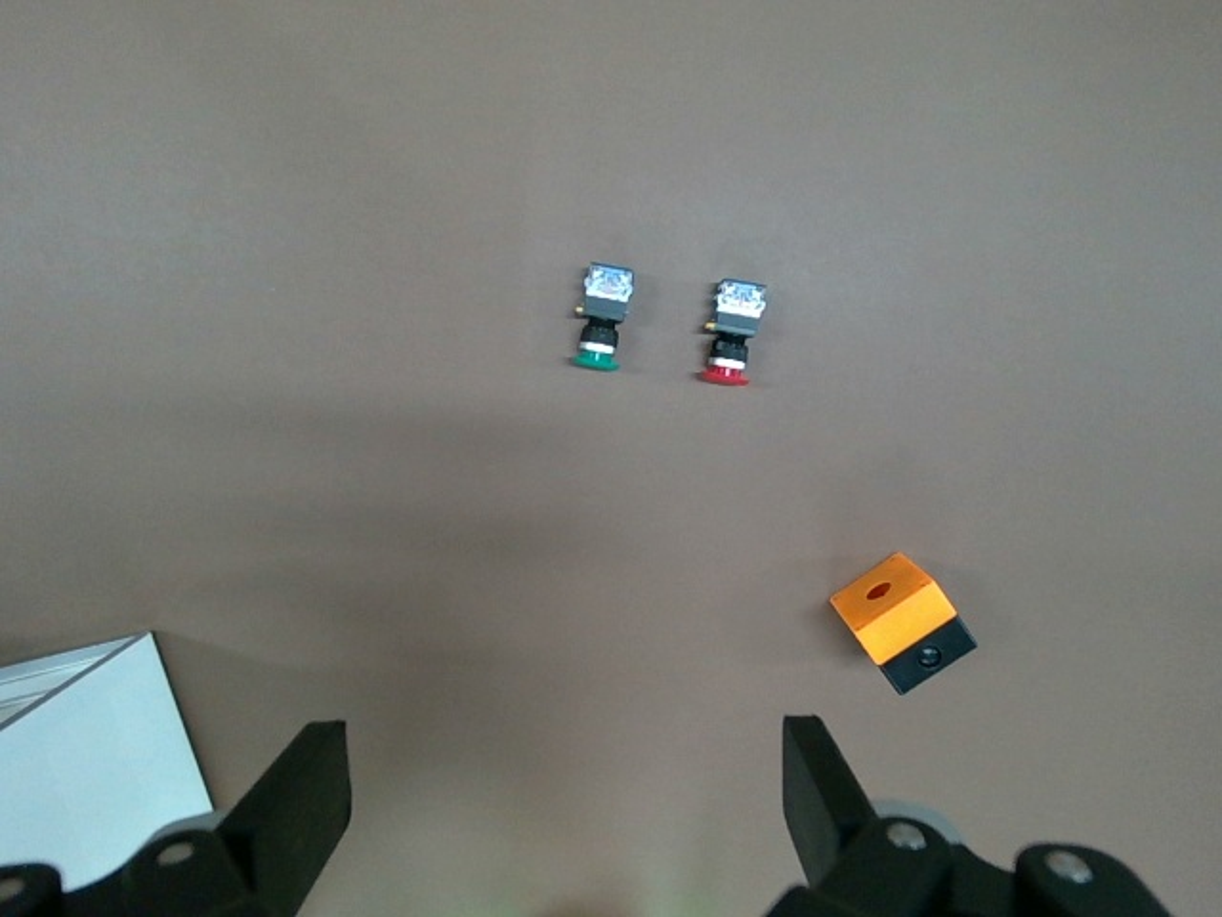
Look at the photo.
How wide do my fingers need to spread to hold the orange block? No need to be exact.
0.07 m.
